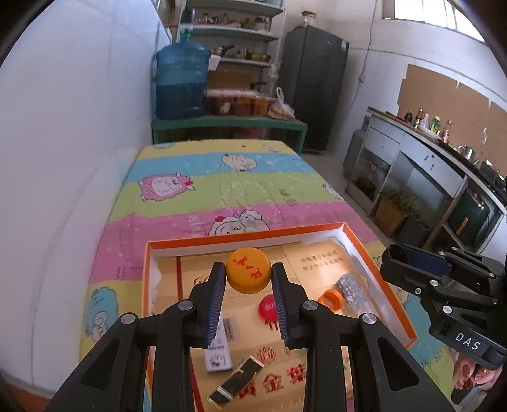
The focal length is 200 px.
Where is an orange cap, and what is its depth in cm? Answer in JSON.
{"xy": [247, 266], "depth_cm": 11.9}
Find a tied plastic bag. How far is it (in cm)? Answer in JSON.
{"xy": [279, 110], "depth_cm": 92.8}
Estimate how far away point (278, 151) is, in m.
0.600
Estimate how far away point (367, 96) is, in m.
1.508
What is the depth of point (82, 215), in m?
0.203
